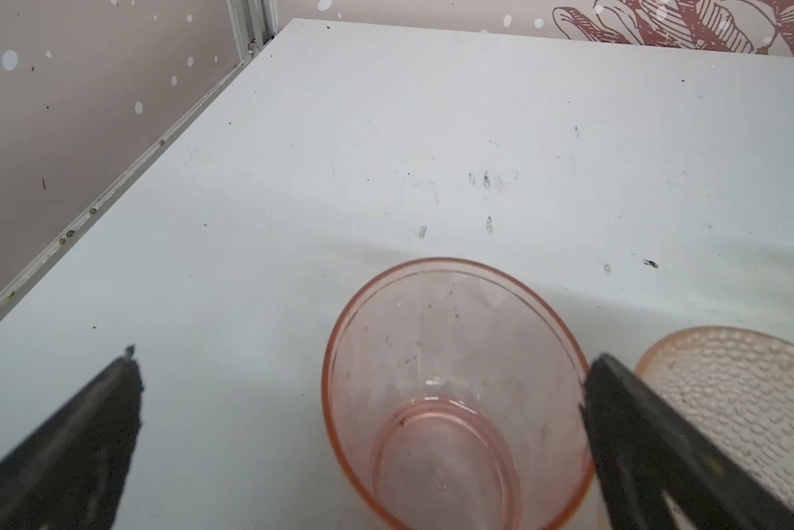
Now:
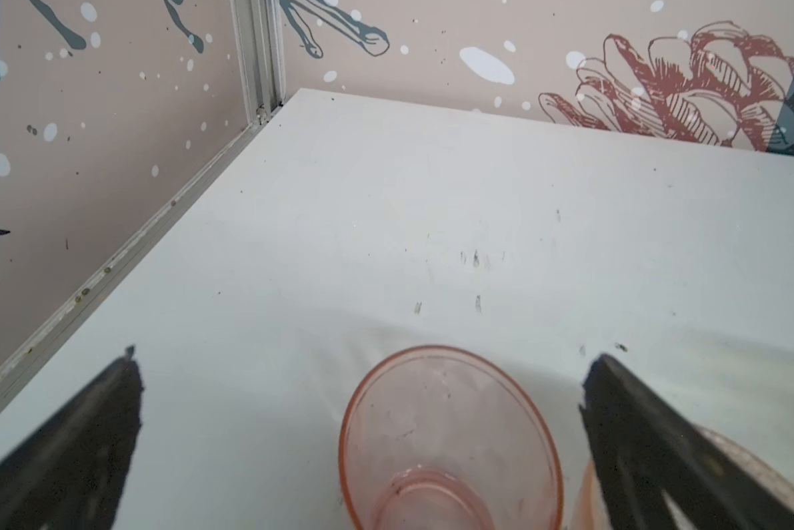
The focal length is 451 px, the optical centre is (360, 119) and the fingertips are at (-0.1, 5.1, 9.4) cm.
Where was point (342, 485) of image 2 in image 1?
[328, 426]
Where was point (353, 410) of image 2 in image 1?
[341, 332]
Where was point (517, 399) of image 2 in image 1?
[539, 313]
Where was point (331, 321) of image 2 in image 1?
[329, 250]
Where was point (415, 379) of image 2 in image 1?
[416, 298]
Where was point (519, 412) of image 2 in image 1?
[541, 329]
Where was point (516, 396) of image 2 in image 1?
[537, 309]
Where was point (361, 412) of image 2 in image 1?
[352, 335]
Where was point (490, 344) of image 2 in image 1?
[504, 263]
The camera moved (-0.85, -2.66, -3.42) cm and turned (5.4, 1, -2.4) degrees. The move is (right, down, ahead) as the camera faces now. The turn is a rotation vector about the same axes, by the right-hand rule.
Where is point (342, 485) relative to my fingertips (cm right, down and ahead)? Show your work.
In image 1: (328, 426)
Lens distortion: small
With the camera's turn undone = (328, 426) rotated by (-5.4, -1, 2.4) degrees = (303, 491)
Disparity in x = 303 - 342 = -39 px
Pixels from centre = 303 - 360 = -57 px
Depth = (focal length * move right - pixels from centre * move ahead) / disparity = (451 * (-0.85) - (-57) * (-3.42)) / (-39) = (-383.35 - 194.94) / (-39) = -578.29 / (-39) = 14.8 cm
Right of the camera ~ -0.6 cm
Down from the camera ~ 11.2 cm
Offset = (right, down, depth) - fingertips = (-0.6, 11.2, 14.8) - (-0.1, 5.1, 9.4) = (-0.5, 6.1, 5.4) cm
Between the fingers? no
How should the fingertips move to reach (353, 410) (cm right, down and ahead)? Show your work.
In image 1: (341, 332)
Lens distortion: small
With the camera's turn undone = (341, 332) rotated by (-5.4, -1, 2.4) degrees = (322, 386)
Disparity in x = 322 - 353 = -31 px
Pixels from centre = 322 - 360 = -38 px
Depth = (focal length * move right - pixels from centre * move ahead) / disparity = (451 * (-0.85) - (-38) * (-3.42)) / (-31) = (-383.35 - 129.96) / (-31) = -513.31 / (-31) = 16.6 cm
Right of the camera ~ -0.2 cm
Down from the camera ~ 10.1 cm
Offset = (right, down, depth) - fingertips = (-0.2, 10.1, 16.6) - (-0.1, 5.1, 9.4) = (-0.1, 5.0, 7.2) cm
Between the fingers? no
